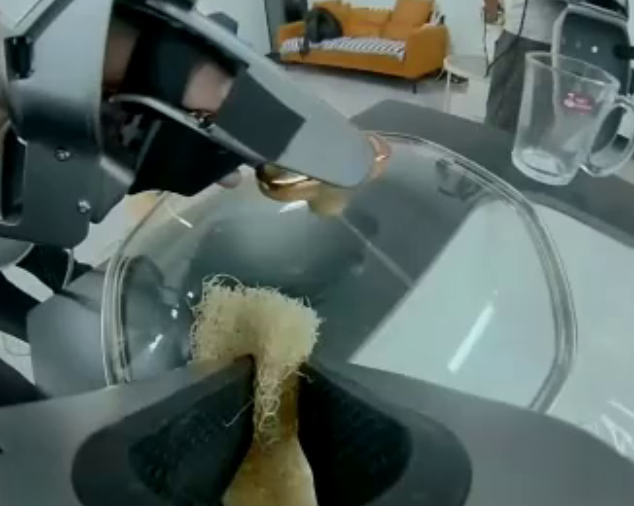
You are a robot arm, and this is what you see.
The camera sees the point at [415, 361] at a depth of 147 millimetres.
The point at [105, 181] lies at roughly 92 millimetres from the camera.
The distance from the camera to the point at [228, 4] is 2805 millimetres.
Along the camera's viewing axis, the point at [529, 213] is 202 millimetres out.
